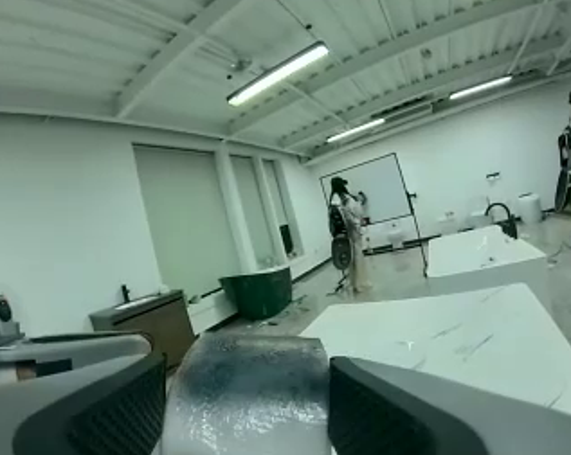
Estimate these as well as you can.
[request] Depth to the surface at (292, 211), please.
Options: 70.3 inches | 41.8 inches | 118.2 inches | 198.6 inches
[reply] 198.6 inches
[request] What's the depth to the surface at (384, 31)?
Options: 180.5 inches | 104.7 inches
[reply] 104.7 inches
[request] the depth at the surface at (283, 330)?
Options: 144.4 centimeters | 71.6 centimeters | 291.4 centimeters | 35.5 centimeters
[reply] 291.4 centimeters
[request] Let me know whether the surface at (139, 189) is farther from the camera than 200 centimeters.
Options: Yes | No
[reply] Yes
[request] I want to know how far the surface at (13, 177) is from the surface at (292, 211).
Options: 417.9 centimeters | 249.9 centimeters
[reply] 417.9 centimeters
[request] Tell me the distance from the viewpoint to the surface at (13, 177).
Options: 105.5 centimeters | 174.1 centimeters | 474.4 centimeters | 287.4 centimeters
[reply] 174.1 centimeters
